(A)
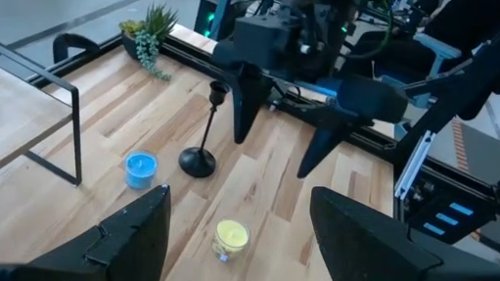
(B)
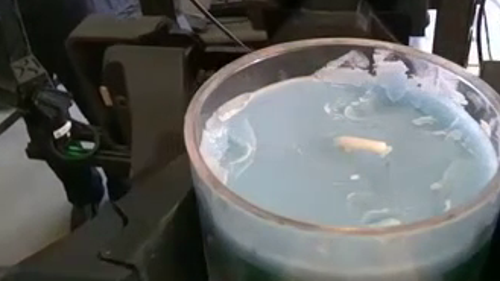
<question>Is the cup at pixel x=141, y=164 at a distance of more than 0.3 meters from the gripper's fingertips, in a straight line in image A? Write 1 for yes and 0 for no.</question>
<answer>1</answer>
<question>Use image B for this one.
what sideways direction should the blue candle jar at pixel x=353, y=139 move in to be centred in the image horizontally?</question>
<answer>left</answer>
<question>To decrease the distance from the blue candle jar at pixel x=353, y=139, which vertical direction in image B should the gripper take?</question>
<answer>up</answer>
